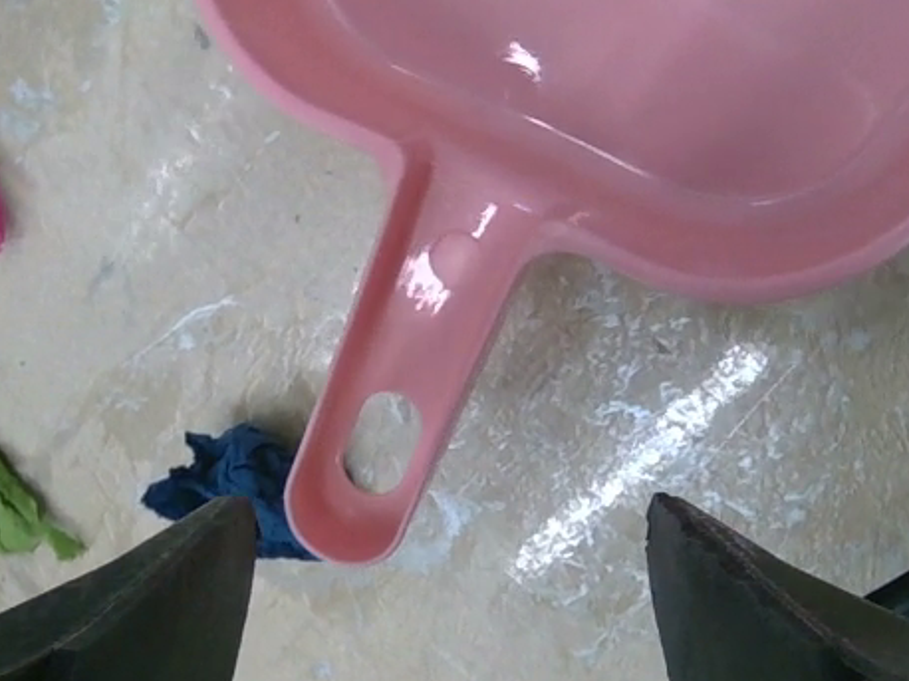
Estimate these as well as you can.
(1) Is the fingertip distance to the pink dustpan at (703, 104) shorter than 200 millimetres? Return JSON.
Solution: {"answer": true}
